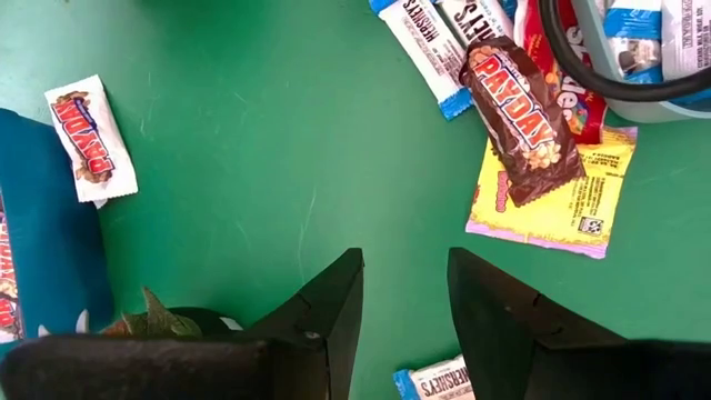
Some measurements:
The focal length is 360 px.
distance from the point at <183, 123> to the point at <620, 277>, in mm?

315

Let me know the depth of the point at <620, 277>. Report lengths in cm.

20.9

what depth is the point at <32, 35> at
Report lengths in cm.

31.2

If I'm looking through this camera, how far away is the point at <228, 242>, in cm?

27.0

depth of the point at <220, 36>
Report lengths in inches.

10.6

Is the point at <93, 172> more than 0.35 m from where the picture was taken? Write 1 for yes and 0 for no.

0

